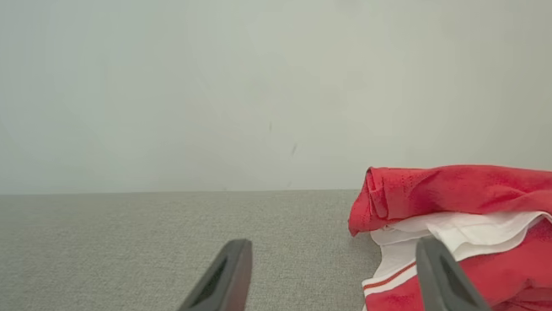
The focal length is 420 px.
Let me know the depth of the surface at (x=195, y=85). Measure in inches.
24.7in
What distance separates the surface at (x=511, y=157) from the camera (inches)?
22.4in
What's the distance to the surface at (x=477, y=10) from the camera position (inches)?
20.5in
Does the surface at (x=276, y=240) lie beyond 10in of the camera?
Yes
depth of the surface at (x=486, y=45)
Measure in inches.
20.9in
